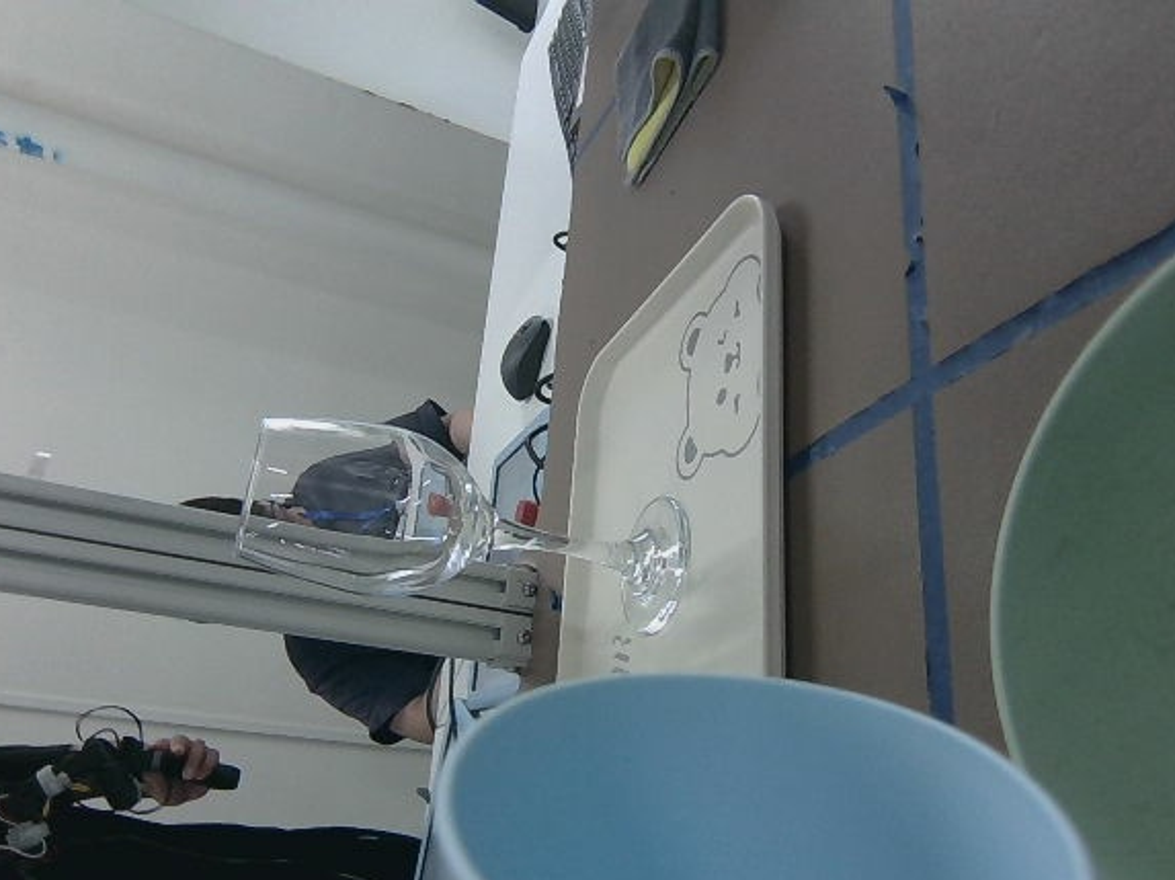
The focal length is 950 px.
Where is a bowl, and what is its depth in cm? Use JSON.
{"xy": [665, 825], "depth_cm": 16.5}
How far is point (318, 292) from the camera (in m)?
2.647
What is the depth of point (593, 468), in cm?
58.7
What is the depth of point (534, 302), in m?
1.225
